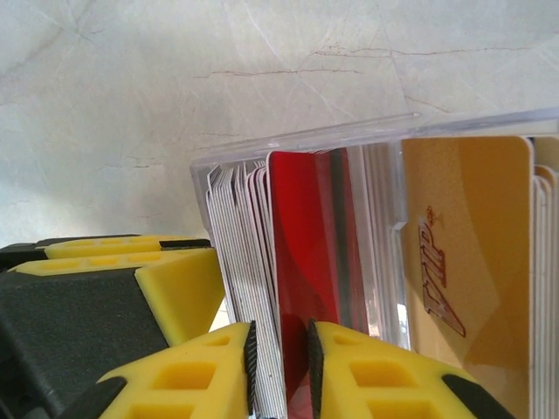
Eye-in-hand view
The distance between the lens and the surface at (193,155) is 17 cm.
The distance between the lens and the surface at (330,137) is 14 cm.
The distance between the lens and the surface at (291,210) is 9 cm.
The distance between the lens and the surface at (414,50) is 13 cm.
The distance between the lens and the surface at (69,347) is 9 cm.
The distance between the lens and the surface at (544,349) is 7 cm.
